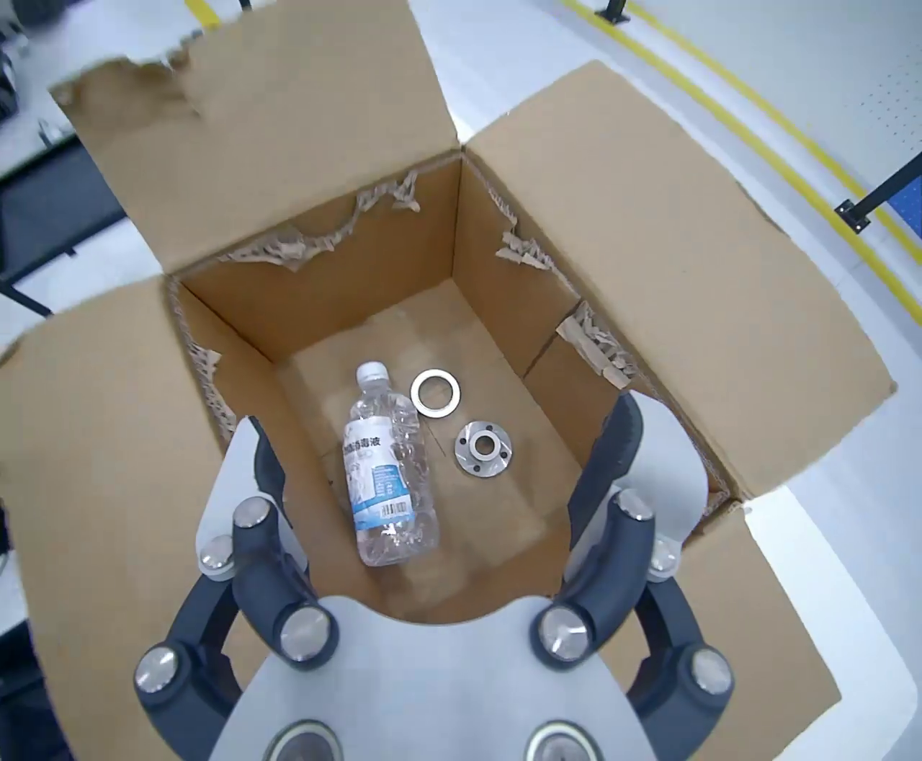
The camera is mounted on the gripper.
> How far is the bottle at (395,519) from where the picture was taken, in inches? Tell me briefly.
Along the camera's viewing axis, the bottle at (395,519) is 10.8in out.
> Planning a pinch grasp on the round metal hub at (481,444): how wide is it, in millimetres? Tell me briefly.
Width-wise, the round metal hub at (481,444) comes in at 56mm.
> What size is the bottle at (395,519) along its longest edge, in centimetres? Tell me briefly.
Physically, the bottle at (395,519) is about 17.1cm in length.
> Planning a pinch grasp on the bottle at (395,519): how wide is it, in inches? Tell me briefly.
To grasp the bottle at (395,519), the gripper must open about 2.7in.
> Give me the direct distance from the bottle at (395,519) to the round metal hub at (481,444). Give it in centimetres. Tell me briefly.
Going straight from the bottle at (395,519) to the round metal hub at (481,444) covers 11.3cm.
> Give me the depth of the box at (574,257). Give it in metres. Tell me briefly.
The depth of the box at (574,257) is 0.221m.
